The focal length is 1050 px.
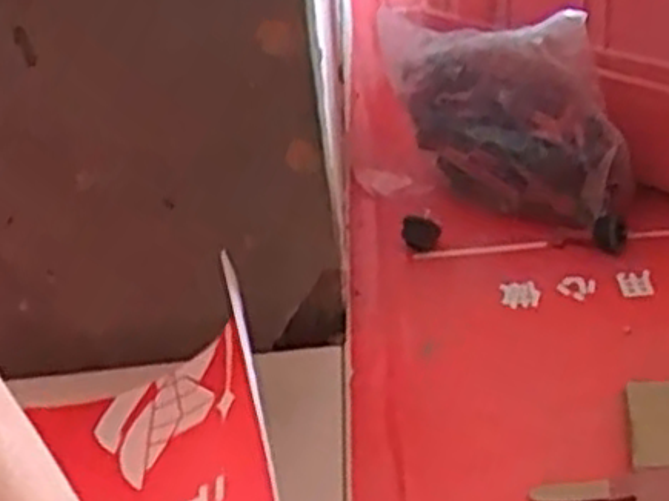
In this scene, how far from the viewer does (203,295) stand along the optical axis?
673 millimetres

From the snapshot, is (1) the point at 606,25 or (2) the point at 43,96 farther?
(1) the point at 606,25

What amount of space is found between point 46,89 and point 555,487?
0.37m

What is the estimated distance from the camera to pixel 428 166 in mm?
840

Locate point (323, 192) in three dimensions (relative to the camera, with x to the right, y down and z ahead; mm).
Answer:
(-6, -35, 650)

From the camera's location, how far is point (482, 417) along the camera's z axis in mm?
651

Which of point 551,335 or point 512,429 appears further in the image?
point 551,335

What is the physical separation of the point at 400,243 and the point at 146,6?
300mm

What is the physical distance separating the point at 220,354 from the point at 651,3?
1.216 feet

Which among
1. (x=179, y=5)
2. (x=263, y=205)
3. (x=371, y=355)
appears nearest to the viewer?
(x=179, y=5)

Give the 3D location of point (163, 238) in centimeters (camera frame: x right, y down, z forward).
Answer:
(-10.5, -0.7, 66.1)

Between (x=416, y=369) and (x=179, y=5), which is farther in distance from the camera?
(x=416, y=369)

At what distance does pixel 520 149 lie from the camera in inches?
29.90

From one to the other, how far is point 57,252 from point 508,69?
33.1 centimetres

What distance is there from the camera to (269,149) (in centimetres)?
63.2

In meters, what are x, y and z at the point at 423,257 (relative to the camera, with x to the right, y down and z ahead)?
(0.068, 0.005, 0.799)

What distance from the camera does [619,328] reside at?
691mm

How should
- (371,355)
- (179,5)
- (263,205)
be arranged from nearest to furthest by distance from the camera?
(179,5)
(263,205)
(371,355)

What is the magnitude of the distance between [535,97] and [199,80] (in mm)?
265

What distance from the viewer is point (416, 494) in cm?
61.7

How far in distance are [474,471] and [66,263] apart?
0.28 meters

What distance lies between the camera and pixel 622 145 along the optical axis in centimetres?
74.1

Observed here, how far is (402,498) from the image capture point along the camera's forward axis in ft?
2.03
